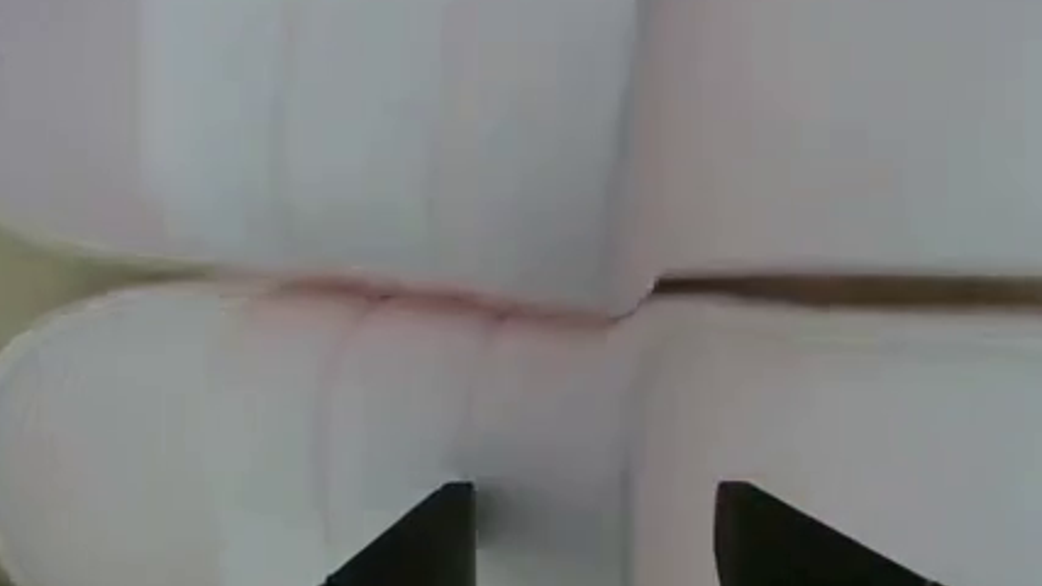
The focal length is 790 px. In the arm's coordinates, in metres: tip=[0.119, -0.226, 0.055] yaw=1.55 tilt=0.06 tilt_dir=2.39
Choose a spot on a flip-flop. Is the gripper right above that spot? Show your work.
Flip-flop: pixel (215, 423)
Going straight down, the gripper lands at: (572, 421)
Offset right in the picture ≈ -0.066 m
Offset up in the picture ≈ -0.001 m
Picture right, in the arm's axes = (cos(yaw), sin(yaw)) = (cos(1.55), sin(1.55)) = (0.021, 1.000)
Picture up, in the arm's axes = (-sin(yaw), cos(yaw)) = (-1.000, 0.021)
Move = offset right × picture right + offset up × picture up = -0.066 × (0.021, 1.000) + (-0.001) × (-1.000, 0.021) = (0.000, -0.066) m
Target = tip + move = (0.119, -0.226) + (0.000, -0.066) = (0.119, -0.292) m
Length of the move = √(0.000² + (-0.066)²) = 0.066 m
Lined up (within 0.02 m)? 0.066 ≥ 0.02, so no
